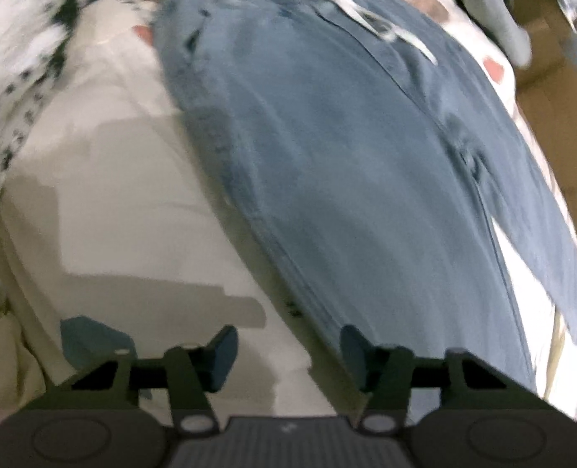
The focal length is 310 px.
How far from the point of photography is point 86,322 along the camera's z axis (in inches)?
5.83

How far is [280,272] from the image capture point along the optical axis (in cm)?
19.7

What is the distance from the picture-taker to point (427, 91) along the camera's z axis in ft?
1.049

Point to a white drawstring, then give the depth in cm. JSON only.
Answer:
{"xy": [358, 9], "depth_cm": 31.2}

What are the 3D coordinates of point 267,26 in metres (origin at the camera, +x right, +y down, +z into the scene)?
(-0.021, -0.215, 0.268)

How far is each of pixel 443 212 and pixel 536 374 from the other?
0.307 meters

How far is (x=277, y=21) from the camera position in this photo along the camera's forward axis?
0.908 ft

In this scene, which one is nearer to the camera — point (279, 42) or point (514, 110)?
point (279, 42)

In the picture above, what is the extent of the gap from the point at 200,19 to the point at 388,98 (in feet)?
0.664

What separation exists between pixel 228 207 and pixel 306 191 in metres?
0.059

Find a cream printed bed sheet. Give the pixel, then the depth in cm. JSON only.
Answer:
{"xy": [123, 214], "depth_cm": 18.1}

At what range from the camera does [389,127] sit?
285 mm

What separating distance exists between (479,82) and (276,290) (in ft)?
1.585

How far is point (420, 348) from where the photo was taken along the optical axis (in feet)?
0.756

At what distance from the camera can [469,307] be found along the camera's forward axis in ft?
0.864

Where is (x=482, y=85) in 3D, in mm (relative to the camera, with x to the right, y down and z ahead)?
(324, -257, 404)

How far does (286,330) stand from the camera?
204 mm

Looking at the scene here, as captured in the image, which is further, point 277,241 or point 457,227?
point 457,227

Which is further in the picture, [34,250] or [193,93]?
[193,93]
